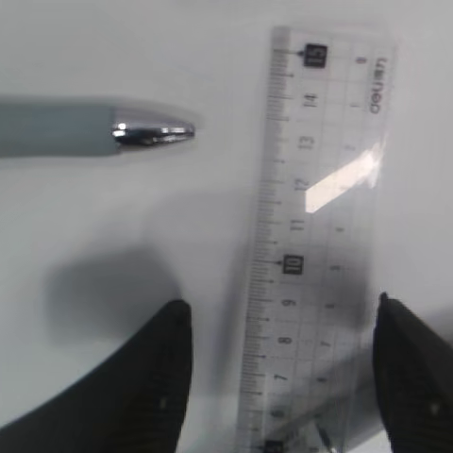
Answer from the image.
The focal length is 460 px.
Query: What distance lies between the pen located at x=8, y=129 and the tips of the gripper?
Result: 0.078 meters.
